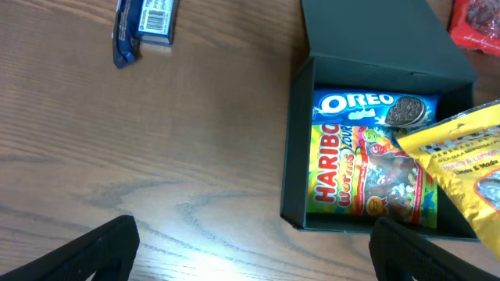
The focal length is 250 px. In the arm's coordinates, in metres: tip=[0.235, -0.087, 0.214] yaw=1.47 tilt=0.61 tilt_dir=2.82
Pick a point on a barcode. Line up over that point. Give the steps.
Barcode: pixel (155, 20)
Going straight down, the gripper lands at: (223, 192)
Gap right in the picture: about -0.089 m
Gap up in the picture: about 0.209 m
Picture right, in the arm's axes = (cos(yaw), sin(yaw)) = (cos(1.47), sin(1.47)) = (0.101, 0.995)
Picture up, in the arm's axes = (-sin(yaw), cos(yaw)) = (-0.995, 0.101)
Move = gap right * picture right + gap up * picture up = -0.089 * (0.101, 0.995) + 0.209 * (-0.995, 0.101) = (-0.217, -0.067) m
Goal = tip + move = (0.235, -0.087) + (-0.217, -0.067) = (0.018, -0.154) m
Distance to move = sqrt((-0.217)^2 + (-0.067)^2) = 0.227 m
Lined up before the move (within 0.02 m)? 0.227 >= 0.02, so no
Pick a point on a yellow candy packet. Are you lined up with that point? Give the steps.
Yellow candy packet: pixel (454, 147)
Going straight down, the gripper lands at: (223, 192)
Gap right in the picture: about 0.227 m
Gap up in the picture: about 0.050 m
Picture right, in the arm's axes = (cos(yaw), sin(yaw)) = (cos(1.47), sin(1.47)) = (0.101, 0.995)
Picture up, in the arm's axes = (-sin(yaw), cos(yaw)) = (-0.995, 0.101)
Move = gap right * picture right + gap up * picture up = 0.227 * (0.101, 0.995) + 0.050 * (-0.995, 0.101) = (-0.027, 0.231) m
Goal = tip + move = (0.235, -0.087) + (-0.027, 0.231) = (0.208, 0.144) m
Distance to move = sqrt((-0.027)^2 + 0.231^2) = 0.233 m
Lined up (within 0.02 m)? 0.233 >= 0.02, so no
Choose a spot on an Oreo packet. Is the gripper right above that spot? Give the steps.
Oreo packet: pixel (346, 106)
Going straight down, the gripper lands at: (223, 192)
Gap right in the picture: about 0.141 m
Gap up in the picture: about 0.104 m
Picture right, in the arm's axes = (cos(yaw), sin(yaw)) = (cos(1.47), sin(1.47)) = (0.101, 0.995)
Picture up, in the arm's axes = (-sin(yaw), cos(yaw)) = (-0.995, 0.101)
Move = gap right * picture right + gap up * picture up = 0.141 * (0.101, 0.995) + 0.104 * (-0.995, 0.101) = (-0.089, 0.151) m
Goal = tip + move = (0.235, -0.087) + (-0.089, 0.151) = (0.146, 0.064) m
Distance to move = sqrt((-0.089)^2 + 0.151^2) = 0.175 m
Lined up (within 0.02 m)? 0.175 >= 0.02, so no
